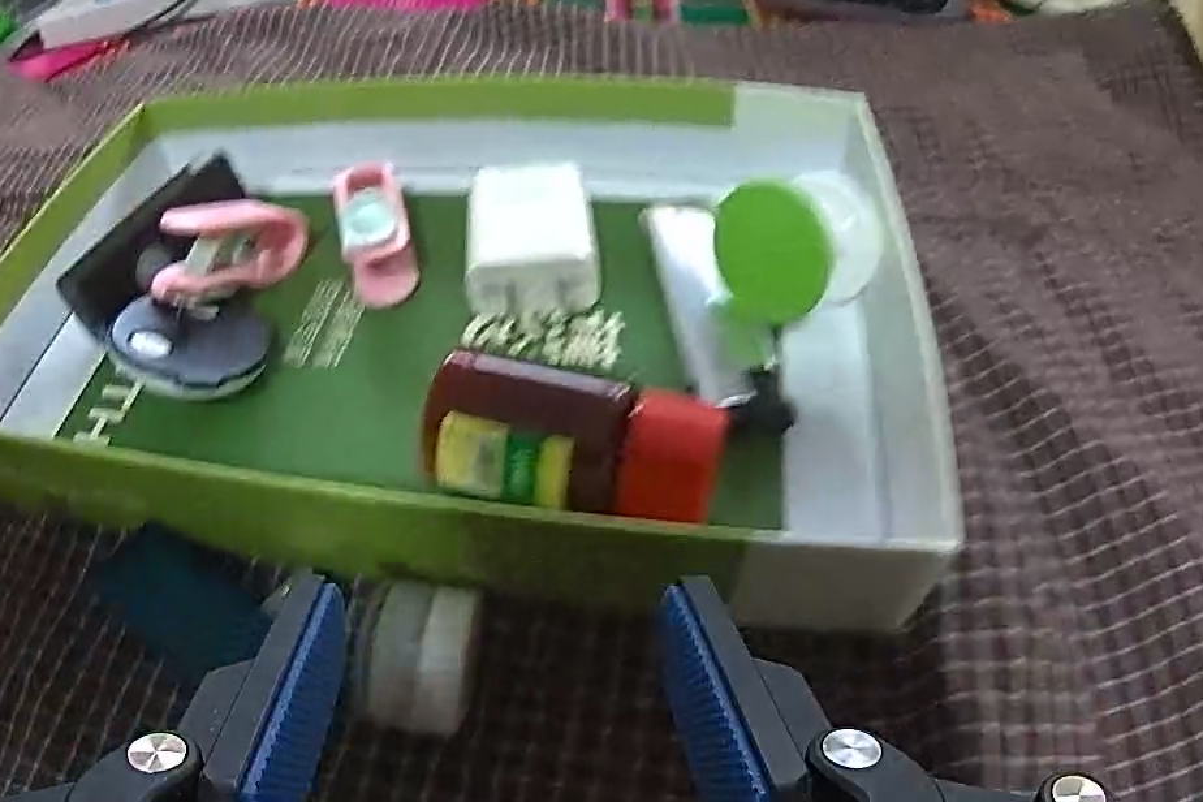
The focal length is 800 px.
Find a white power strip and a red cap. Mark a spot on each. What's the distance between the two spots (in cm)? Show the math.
White power strip: pixel (112, 5), depth ≈ 45.6 cm
Red cap: pixel (677, 434), depth ≈ 14.2 cm
Difference in the image plane ≈ 40.0 cm
Depth difference = 45.6 − 14.2 = 31.4 cm
Straight-line distance = √(difference in the image plane² + depth difference²) = √(40.0² + 31.4²) = 50.9 cm
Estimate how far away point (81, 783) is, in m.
0.069
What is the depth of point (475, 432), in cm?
14.9
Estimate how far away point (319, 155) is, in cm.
25.6
